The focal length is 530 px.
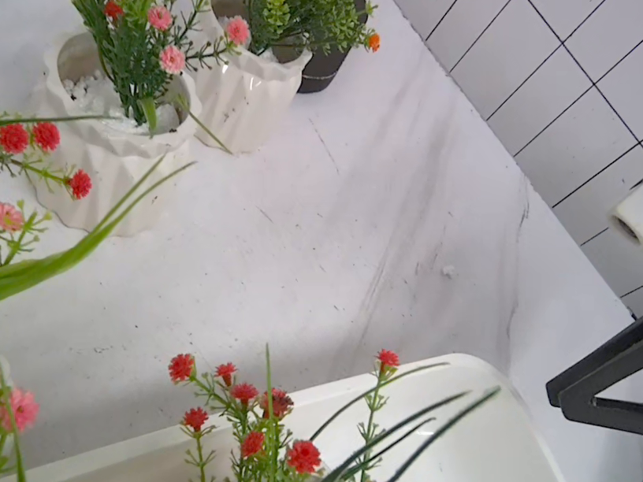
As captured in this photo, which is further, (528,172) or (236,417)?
(528,172)

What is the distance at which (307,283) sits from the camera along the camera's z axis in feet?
1.311

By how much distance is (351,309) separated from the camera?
41.0 centimetres

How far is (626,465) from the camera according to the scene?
49.3cm

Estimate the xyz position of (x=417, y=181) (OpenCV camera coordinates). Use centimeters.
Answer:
(9.2, -5.0, 54.3)

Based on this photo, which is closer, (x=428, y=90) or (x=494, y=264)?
(x=494, y=264)

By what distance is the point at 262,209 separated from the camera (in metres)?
0.413

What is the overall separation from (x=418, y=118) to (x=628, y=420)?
1.240 ft

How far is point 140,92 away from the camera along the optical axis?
0.948 feet

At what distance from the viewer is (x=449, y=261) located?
19.96 inches

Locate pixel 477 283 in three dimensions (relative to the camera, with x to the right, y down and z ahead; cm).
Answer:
(14.4, 4.0, 51.3)

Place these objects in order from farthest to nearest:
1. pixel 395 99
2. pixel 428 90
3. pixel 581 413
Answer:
1. pixel 428 90
2. pixel 395 99
3. pixel 581 413

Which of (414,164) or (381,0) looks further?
(381,0)

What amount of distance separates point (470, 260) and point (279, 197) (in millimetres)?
205

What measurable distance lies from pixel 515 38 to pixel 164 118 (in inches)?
20.98

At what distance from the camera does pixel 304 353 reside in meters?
0.365

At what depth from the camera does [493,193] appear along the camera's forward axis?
0.610 m

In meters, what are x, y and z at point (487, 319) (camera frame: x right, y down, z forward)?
(0.149, 0.070, 0.493)

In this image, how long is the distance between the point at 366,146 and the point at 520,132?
0.290m

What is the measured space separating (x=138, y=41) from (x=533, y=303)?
0.441 metres

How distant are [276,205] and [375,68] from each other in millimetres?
255

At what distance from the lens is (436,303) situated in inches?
18.41

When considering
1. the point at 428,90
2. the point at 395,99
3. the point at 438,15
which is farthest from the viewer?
the point at 438,15
